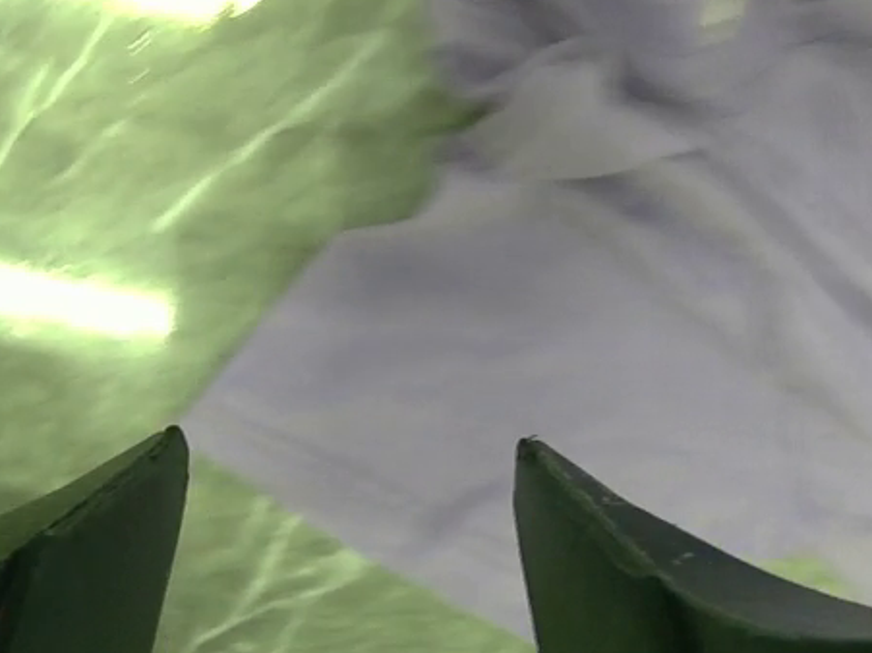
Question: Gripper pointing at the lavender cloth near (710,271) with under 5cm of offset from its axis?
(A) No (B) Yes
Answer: (A) No

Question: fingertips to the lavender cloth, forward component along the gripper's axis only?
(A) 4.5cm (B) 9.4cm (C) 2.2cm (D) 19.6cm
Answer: (B) 9.4cm

